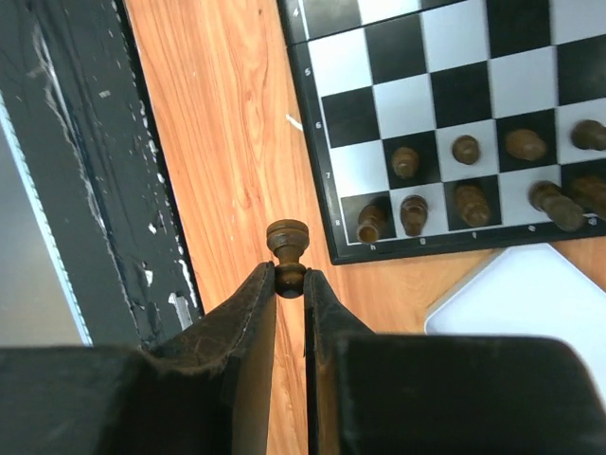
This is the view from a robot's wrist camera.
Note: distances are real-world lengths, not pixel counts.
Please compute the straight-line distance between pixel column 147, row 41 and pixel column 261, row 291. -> ~237 millimeters
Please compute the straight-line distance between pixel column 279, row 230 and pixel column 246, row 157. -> ~147 millimeters
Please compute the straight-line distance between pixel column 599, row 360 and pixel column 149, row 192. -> ~341 millimeters
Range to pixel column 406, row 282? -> ~287 millimeters
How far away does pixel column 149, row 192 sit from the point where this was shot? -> ~314 millimeters
